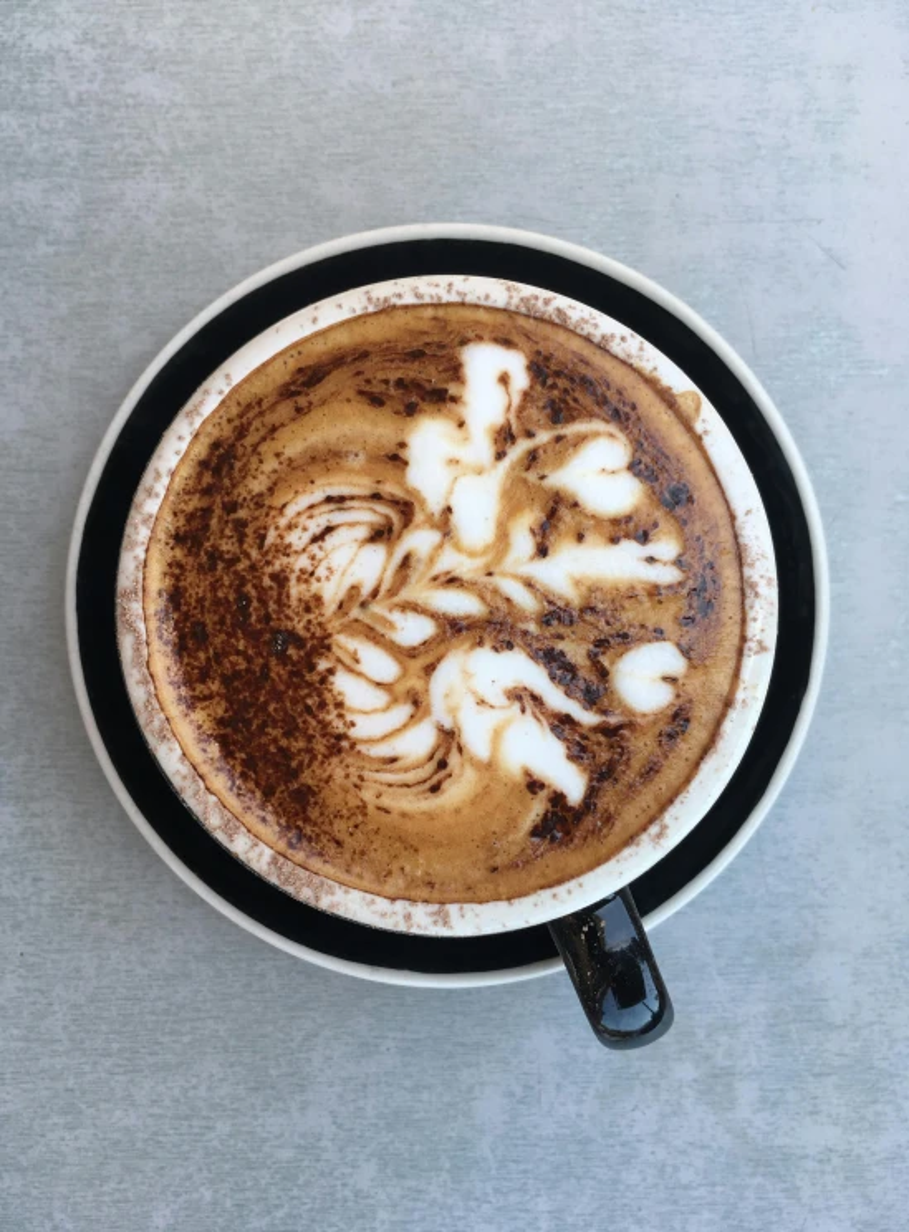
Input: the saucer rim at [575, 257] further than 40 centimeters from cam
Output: nope
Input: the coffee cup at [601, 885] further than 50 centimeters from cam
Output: nope
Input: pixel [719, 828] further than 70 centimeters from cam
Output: nope
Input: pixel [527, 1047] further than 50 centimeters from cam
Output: nope
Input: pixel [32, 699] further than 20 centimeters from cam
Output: yep
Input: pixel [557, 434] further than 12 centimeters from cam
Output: yep
